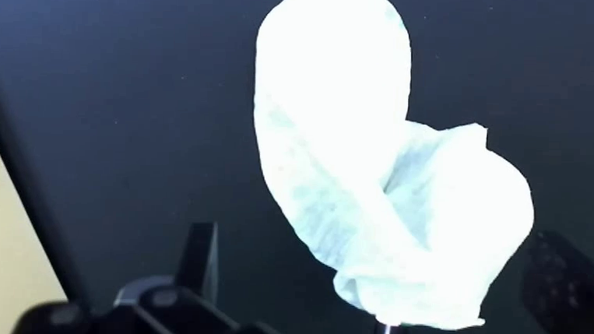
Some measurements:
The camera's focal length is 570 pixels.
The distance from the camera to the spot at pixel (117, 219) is 478 mm.
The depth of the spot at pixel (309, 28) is 426 mm.
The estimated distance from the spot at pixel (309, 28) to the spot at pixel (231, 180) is 138 mm.
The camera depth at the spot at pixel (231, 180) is 473 mm.
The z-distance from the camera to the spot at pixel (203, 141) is 460 mm.
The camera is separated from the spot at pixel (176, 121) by 454 mm.
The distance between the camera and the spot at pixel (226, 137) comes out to 461 mm.
